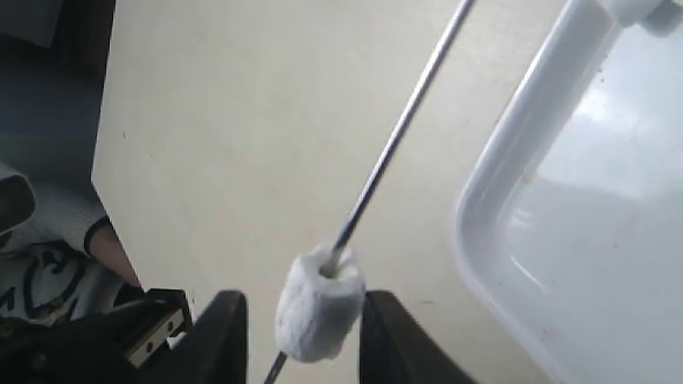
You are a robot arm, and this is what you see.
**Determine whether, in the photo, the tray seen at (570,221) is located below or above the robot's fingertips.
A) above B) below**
A) above

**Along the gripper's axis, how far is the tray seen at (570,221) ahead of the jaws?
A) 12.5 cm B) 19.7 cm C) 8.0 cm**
C) 8.0 cm

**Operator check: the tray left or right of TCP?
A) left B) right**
B) right

